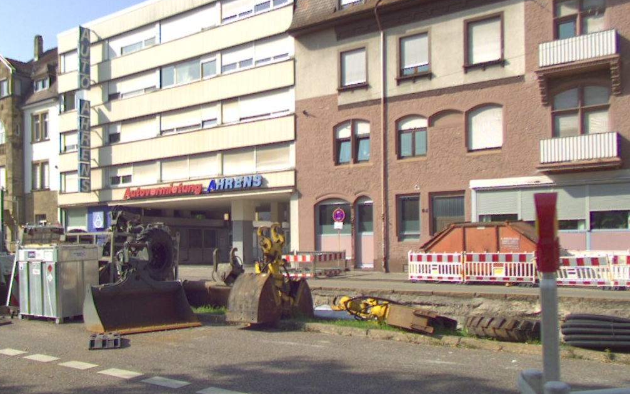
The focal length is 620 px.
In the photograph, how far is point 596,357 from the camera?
7315 mm

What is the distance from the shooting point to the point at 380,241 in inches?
1172

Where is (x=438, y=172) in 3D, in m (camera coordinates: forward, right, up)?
(28.69, 5.16, 1.00)

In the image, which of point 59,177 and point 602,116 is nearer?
point 602,116

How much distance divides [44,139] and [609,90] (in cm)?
3524

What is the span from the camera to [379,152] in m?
30.0

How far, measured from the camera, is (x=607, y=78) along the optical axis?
84.7 feet

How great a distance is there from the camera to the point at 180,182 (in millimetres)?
36005

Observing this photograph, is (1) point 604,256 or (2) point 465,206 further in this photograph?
(2) point 465,206

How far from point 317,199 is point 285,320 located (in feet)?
72.9

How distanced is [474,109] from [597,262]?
31.7 ft

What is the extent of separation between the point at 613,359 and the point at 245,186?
89.0ft

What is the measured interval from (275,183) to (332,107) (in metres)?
4.66

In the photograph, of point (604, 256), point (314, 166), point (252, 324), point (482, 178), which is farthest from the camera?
point (314, 166)

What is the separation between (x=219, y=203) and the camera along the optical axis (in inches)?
1499

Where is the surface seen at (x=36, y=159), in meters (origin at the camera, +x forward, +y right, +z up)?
(43.50, -20.46, 2.84)

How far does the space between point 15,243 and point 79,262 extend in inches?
86.2

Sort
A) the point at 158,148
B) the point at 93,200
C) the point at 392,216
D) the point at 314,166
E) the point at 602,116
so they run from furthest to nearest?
the point at 93,200 → the point at 158,148 → the point at 314,166 → the point at 392,216 → the point at 602,116

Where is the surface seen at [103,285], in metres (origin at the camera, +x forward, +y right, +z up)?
(11.11, -3.92, -1.60)

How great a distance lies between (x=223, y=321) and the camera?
9.86 meters

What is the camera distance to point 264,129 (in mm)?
33168

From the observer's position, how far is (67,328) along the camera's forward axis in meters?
9.38

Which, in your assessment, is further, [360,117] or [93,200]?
[93,200]
